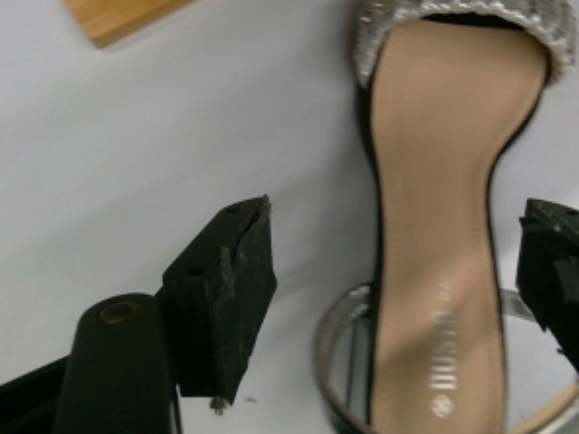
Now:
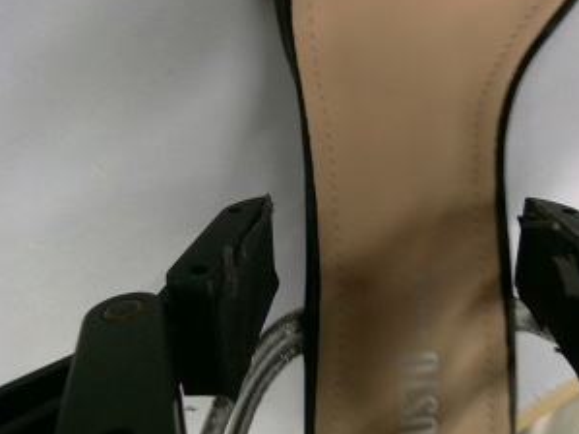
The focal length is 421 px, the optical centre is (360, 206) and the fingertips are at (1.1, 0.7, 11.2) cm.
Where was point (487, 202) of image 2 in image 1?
[480, 225]
